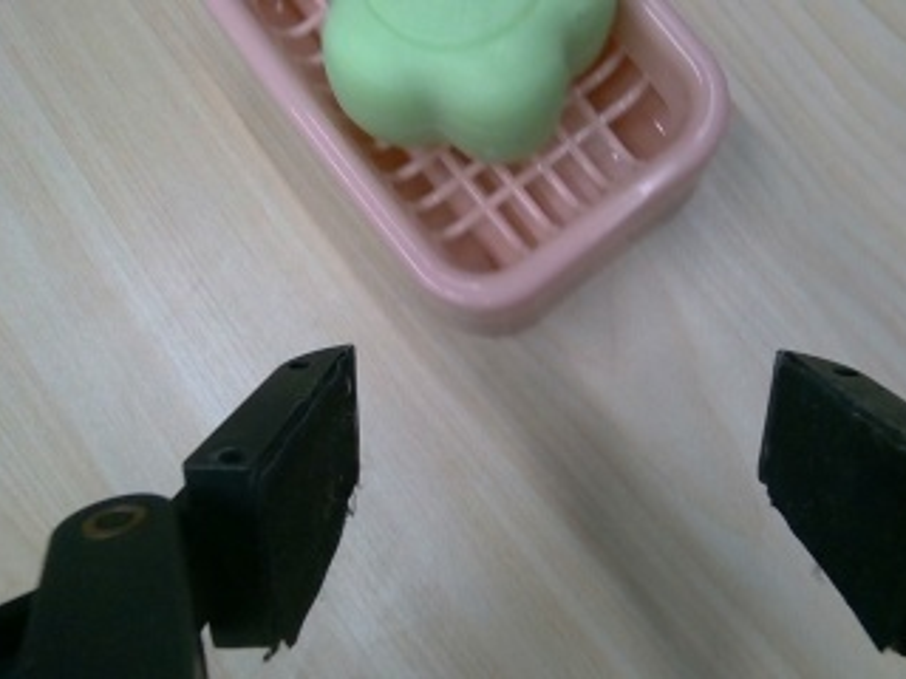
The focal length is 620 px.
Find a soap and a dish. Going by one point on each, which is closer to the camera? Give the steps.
Soap: pixel (468, 66), depth ≈ 12.0 cm
Dish: pixel (672, 140), depth ≈ 14.1 cm
Depths: 12.0 < 14.1
Closer to the camera: soap
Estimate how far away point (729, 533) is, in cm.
15.9
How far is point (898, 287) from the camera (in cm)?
16.3
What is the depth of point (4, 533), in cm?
16.8
